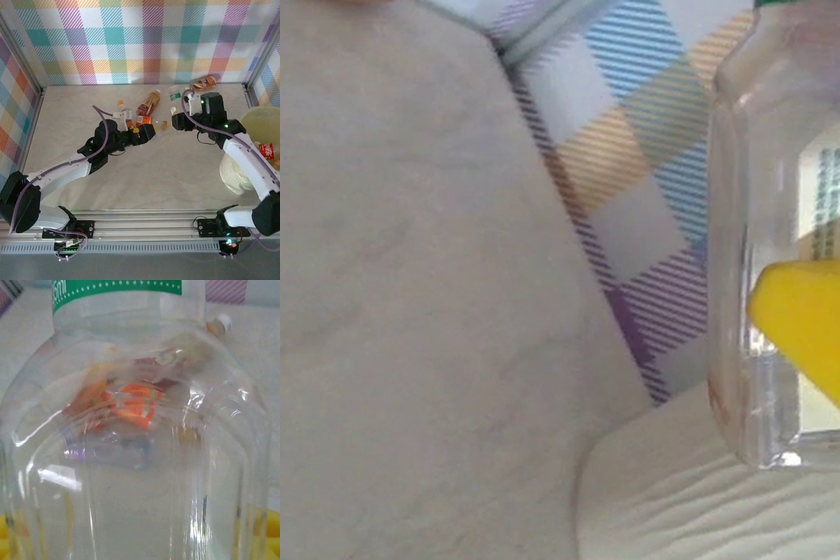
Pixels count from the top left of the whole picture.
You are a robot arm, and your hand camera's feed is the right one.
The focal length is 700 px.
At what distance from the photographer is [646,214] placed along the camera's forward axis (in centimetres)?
74.5

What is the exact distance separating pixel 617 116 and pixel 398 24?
0.814 feet

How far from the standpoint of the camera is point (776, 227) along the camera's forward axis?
165mm

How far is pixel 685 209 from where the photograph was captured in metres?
0.72

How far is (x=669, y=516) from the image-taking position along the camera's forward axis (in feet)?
1.39

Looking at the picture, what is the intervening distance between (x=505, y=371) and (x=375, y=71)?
25.6cm

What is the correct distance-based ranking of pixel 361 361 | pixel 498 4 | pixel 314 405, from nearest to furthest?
pixel 314 405 → pixel 361 361 → pixel 498 4

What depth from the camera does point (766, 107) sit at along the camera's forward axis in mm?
159

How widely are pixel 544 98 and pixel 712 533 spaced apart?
551 mm

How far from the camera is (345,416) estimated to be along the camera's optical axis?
0.37 meters

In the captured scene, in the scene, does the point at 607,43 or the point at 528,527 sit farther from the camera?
the point at 607,43

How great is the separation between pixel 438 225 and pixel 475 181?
3.41 inches

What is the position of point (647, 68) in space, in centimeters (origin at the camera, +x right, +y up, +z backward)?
(9.2, 21.9, -74.4)

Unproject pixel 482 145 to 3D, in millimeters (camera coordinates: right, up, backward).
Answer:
(-69, 119, -639)

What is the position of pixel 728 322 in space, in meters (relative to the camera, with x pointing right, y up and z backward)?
(0.044, -0.011, -0.181)

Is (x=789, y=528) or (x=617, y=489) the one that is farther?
(x=617, y=489)

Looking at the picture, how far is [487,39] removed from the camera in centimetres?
76.3

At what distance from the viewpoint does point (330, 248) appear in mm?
425

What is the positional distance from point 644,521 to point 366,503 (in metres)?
0.18

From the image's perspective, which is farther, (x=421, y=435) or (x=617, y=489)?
(x=617, y=489)

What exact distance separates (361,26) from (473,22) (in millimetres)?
200

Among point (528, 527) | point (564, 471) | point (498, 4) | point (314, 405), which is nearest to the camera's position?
point (314, 405)

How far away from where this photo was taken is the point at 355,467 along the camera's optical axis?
1.179 ft
